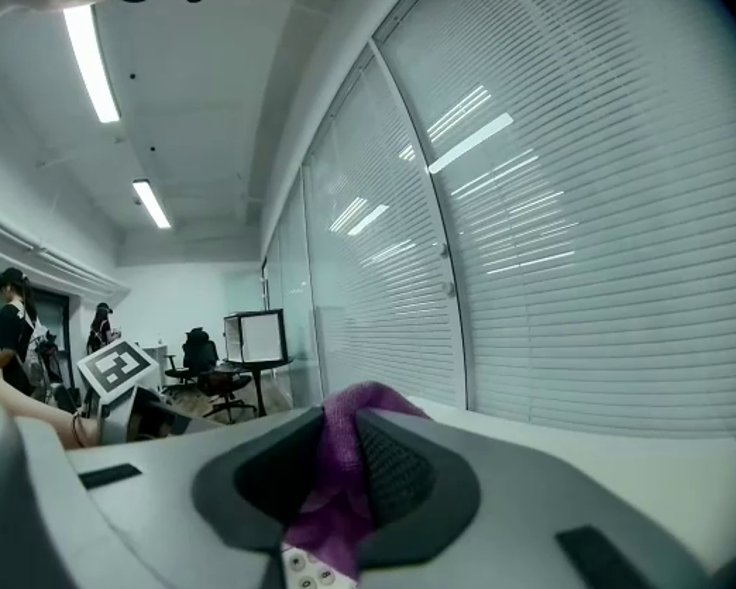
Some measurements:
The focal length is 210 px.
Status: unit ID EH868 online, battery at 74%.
Query: Which of these two is further from the camera: the cloth at x=346, y=422, the surface at x=254, y=131?
Result: the surface at x=254, y=131
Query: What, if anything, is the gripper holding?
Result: The gripper is holding a piece of purple cloth.
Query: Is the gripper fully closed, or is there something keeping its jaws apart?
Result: The gripper is closed around something, which keeps its jaws slightly apart.
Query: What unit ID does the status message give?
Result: EH868
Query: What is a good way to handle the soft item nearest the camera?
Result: Grip it firmly; it won't break
